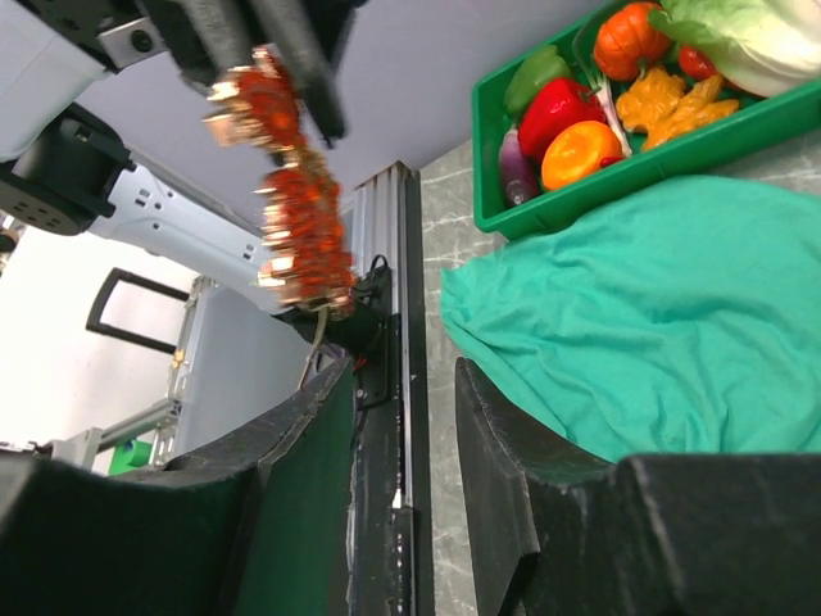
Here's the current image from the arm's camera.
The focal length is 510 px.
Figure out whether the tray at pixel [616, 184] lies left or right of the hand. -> Right, that's it.
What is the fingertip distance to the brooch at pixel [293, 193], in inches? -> Around 3.4 inches, I'd say.
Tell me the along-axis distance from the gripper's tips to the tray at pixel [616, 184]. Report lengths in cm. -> Looks like 31.1 centimeters.
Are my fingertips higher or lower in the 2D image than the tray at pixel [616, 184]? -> In the 2D image, the fingertips appear lower than the tray at pixel [616, 184].
